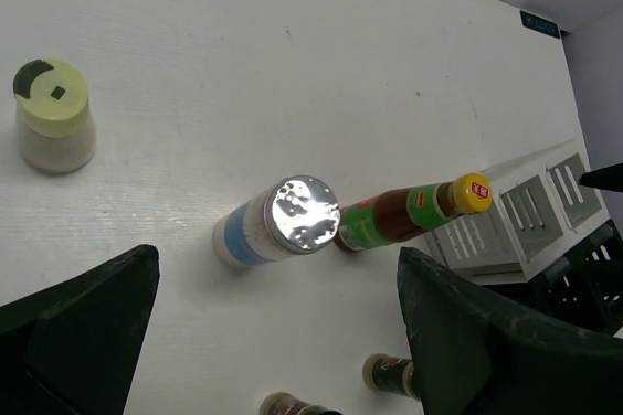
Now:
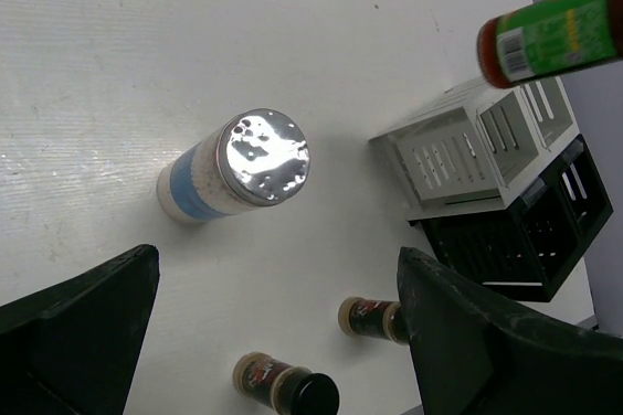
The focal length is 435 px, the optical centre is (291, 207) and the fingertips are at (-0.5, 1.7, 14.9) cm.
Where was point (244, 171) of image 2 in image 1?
[284, 224]
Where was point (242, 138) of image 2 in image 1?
[285, 197]
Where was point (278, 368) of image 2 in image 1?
[300, 405]
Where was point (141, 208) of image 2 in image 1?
[198, 250]
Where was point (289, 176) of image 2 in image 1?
[321, 230]
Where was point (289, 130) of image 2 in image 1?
[325, 194]
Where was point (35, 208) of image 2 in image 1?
[115, 241]
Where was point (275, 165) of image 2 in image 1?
[311, 222]
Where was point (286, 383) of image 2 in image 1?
out of view
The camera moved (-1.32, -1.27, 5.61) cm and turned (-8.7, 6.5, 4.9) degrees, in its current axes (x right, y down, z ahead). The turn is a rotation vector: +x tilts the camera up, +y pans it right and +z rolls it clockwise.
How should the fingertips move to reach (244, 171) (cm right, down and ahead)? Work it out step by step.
Match in image 1: (284, 224)
Lens distortion: small, but the shift is too small to rely on once the turn is undone
Depth by eye ≈ 24.9 cm
Right of the camera = (x − centre x) × depth / focal length = (244 − 291) × 24.9 / 435 = -2.7 cm
Down from the camera = (y − centre y) × depth / focal length = (171 − 207) × 24.9 / 435 = -2.1 cm
Offset = (right, down, depth) − fingertips = (-2.7, -2.1, 24.9) − (-0.5, 1.7, 14.9) = (-2.2, -3.8, 10.0) cm
Is that point where the fingertips would close? no
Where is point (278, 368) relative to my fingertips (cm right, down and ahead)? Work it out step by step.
Match in image 1: (300, 405)
Lens distortion: small
Without the rotation = (300, 405) rotated by (8.7, -6.5, -4.9) degrees = (265, 331)
Shift in y = 331 − 368 = -37 px
Pixels from centre = 331 − 207 = 124 px
Depth = (focal length × move down − pixels from centre × move ahead) / shift = (435 × (-1.27) − 124 × 5.61) / (-37) = (-552.45 − 695.64) / (-37) = -1248.09 / (-37) = 33.7 cm
Right of the camera = (x − centre x) × depth / focal length = (278 − 291) × 33.7 / 435 = -1.0 cm
Down from the camera = (y − centre y) × depth / focal length = (368 − 207) × 33.7 / 435 = 12.5 cm
Offset = (right, down, depth) − fingertips = (-1.0, 12.5, 33.7) − (-0.5, 1.7, 14.9) = (-0.5, 10.8, 18.8) cm
Is that point where the fingertips would close? no
